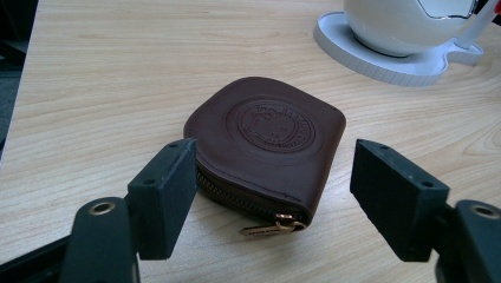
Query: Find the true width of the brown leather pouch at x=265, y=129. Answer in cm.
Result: 8.2
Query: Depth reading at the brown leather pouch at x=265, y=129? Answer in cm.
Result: 15.5
